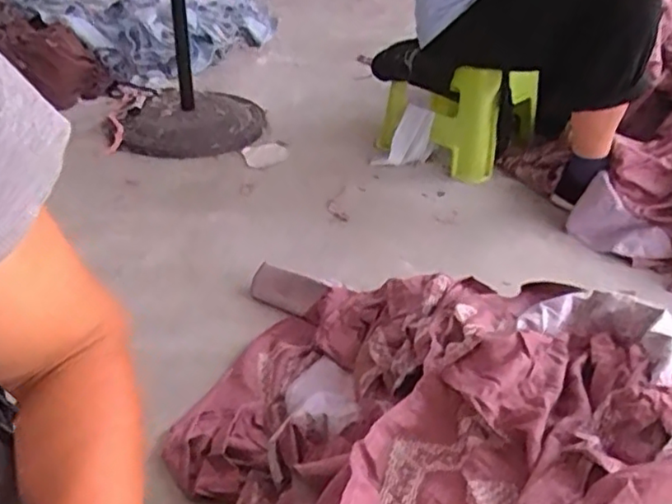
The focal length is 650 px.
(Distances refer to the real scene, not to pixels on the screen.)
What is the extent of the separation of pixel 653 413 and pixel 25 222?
1.220 ft

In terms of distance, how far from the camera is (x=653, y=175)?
1.30m

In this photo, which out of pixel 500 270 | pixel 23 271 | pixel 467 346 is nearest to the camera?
pixel 23 271

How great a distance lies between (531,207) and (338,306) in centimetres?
61.8

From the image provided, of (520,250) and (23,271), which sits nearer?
(23,271)

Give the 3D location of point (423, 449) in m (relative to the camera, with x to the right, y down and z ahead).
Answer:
(0.059, 0.134, 0.438)

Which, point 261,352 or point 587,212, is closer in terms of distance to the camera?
point 261,352

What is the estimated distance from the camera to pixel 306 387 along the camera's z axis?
2.930 ft

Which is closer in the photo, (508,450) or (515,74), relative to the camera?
(508,450)

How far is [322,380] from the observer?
2.987 ft

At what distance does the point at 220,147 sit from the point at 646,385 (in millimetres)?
1287

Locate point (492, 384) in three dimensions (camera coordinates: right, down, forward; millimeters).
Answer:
(106, 89, 436)

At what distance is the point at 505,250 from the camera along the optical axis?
125.4 centimetres

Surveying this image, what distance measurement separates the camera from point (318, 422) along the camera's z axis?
2.263 ft

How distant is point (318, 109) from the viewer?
1915 millimetres

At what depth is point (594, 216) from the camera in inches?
50.80

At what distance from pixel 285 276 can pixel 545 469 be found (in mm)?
739

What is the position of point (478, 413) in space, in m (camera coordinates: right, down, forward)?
(0.094, 0.106, 0.426)

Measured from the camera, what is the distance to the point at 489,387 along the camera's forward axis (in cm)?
43.5

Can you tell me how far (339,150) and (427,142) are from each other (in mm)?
213

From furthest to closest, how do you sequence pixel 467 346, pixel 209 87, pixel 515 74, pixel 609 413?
1. pixel 209 87
2. pixel 515 74
3. pixel 467 346
4. pixel 609 413

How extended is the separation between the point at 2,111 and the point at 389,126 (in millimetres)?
1400

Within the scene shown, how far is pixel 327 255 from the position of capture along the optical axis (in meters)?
1.25
